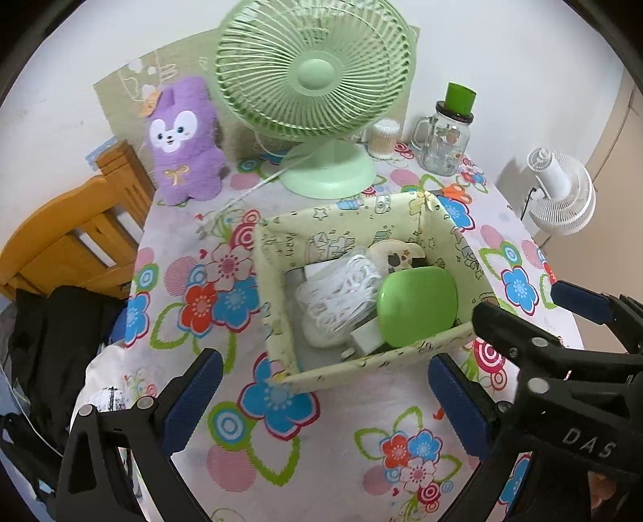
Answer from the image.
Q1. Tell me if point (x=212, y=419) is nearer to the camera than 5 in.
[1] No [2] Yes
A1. 1

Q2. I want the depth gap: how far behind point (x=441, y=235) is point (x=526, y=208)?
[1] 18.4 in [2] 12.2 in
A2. 2

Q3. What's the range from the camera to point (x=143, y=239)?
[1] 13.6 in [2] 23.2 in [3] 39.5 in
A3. 1

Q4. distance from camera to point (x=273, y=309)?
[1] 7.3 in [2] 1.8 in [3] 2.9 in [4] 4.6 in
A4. 1

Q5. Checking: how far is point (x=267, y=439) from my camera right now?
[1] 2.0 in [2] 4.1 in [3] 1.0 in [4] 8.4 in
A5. 4

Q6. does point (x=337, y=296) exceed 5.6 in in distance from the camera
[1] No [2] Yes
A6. 2

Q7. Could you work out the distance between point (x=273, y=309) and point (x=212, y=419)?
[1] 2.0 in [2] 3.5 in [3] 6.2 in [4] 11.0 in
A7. 3

